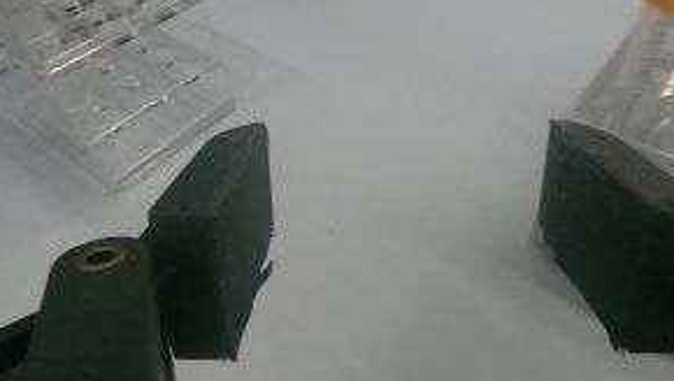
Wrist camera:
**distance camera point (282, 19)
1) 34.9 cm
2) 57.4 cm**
1) 34.9 cm

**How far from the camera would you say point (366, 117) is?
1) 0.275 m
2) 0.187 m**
1) 0.275 m

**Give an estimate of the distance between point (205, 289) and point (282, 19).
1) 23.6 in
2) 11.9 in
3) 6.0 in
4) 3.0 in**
2) 11.9 in

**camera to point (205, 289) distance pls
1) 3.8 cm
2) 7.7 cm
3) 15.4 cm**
2) 7.7 cm

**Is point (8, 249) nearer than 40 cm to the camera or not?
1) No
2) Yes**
2) Yes

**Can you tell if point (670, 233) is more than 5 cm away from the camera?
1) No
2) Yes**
2) Yes

